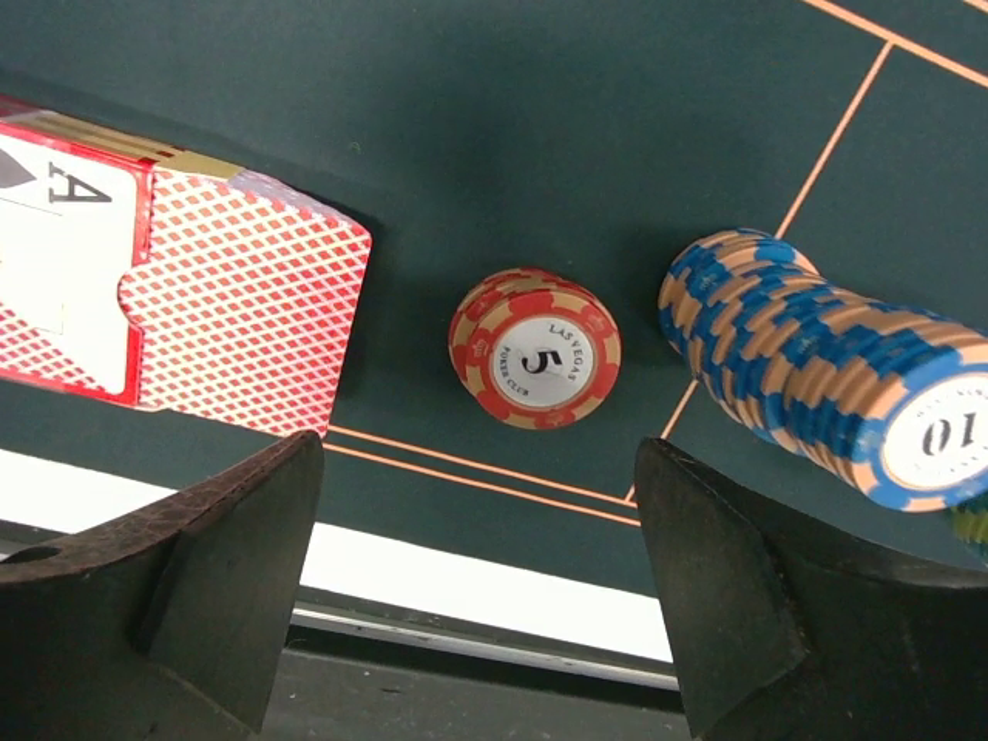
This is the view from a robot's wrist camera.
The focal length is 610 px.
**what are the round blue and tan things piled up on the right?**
poker chips

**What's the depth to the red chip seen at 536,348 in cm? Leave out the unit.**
15.3

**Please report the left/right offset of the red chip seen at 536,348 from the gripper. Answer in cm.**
right: 1.4

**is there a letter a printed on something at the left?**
yes, there is

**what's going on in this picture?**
a gripper is over a dark green table with a short red stack of poker chips between its fingers, a taller blue stack on the right and a pack of playing cards on the left.

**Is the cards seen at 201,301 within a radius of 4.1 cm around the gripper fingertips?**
Nope.

